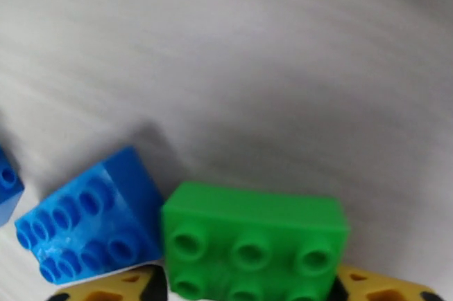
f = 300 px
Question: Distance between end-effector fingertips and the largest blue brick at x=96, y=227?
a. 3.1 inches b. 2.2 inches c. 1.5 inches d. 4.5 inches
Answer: b.

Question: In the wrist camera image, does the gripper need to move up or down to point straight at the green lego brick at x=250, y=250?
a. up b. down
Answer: a.

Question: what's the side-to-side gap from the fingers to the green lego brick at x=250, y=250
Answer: 0.1 inches left

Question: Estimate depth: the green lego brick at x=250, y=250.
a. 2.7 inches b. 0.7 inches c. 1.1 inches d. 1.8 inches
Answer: a.

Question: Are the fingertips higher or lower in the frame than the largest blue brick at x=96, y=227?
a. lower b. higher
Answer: a.

